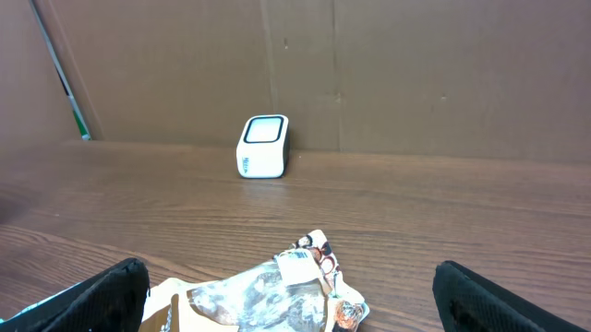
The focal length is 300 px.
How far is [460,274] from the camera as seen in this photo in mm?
82

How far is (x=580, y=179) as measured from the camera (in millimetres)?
455

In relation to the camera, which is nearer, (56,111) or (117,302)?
(117,302)

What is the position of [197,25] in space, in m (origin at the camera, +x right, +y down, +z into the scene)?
(-0.210, -0.307, 0.655)

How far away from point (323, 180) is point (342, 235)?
0.519 ft

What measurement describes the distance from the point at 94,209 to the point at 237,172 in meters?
0.26

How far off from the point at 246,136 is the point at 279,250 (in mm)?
270

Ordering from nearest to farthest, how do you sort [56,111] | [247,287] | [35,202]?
[247,287], [35,202], [56,111]

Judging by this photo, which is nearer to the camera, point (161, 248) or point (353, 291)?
point (353, 291)

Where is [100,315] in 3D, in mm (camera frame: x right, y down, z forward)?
(-48, 37, 73)

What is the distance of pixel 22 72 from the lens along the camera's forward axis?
874 mm

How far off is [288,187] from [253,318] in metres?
0.27

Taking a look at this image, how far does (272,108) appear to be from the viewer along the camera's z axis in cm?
67.0

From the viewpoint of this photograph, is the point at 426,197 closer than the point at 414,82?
Yes

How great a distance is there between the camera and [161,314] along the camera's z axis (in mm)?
284

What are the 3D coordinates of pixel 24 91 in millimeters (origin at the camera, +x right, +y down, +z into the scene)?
(-802, -219, 886)

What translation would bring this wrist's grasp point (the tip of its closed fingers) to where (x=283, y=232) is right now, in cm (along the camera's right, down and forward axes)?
(-1.2, 5.9, 31.7)

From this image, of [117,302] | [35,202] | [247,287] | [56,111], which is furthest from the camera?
[56,111]

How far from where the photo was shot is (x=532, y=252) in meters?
0.33

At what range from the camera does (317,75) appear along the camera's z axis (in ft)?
1.97

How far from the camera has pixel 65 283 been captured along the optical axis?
14.31 inches

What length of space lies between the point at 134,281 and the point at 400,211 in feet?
1.30

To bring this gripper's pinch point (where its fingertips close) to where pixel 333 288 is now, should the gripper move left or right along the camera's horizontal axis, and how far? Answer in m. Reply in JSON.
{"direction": "right", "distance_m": 0.039}

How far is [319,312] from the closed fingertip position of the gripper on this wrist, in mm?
194

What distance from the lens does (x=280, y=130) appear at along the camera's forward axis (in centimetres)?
57.8

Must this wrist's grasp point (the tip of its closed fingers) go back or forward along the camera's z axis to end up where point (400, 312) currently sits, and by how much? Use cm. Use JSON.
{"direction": "forward", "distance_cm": 18.9}

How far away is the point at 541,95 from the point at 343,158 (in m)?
0.34
